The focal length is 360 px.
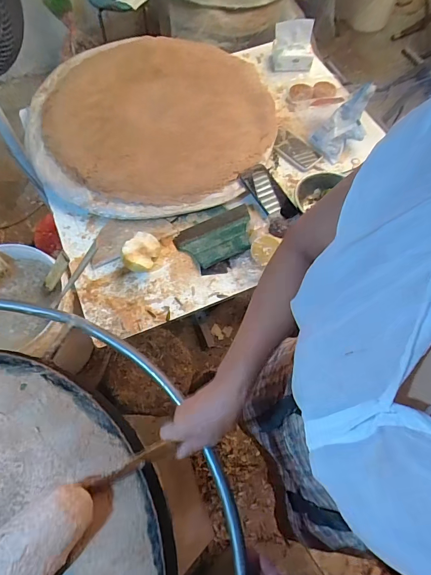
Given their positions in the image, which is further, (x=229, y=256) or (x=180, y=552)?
(x=180, y=552)

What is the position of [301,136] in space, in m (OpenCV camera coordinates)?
(0.246, -0.432, 1.028)

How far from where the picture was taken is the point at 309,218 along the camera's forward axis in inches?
16.25

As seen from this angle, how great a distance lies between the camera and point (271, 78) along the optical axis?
1129 millimetres

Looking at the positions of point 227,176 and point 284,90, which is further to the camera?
point 284,90

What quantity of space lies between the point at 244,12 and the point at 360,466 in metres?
2.038

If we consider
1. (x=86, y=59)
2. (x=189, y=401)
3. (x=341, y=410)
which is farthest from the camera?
(x=86, y=59)

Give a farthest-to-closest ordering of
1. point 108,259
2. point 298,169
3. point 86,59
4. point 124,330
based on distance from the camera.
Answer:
point 86,59 → point 298,169 → point 108,259 → point 124,330

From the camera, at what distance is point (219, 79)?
102.7 centimetres

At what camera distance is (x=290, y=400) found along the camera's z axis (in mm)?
517

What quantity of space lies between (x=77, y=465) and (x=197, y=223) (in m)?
0.587

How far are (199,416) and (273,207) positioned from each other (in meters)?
0.708

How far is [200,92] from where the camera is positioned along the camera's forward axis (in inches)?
39.53

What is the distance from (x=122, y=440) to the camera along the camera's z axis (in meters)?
0.497

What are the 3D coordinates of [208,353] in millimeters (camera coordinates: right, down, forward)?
(-27, 260, 1421)

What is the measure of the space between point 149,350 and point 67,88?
824 millimetres

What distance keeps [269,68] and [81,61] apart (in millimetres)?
582

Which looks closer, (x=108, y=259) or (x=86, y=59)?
(x=108, y=259)

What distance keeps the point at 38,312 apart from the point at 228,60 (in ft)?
3.105

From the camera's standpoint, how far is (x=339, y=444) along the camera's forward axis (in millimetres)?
304

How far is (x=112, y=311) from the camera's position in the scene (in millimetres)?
783

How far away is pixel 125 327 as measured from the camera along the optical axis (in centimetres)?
76.0

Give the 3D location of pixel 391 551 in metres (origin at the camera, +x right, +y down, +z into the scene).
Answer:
(0.131, 0.197, 0.266)
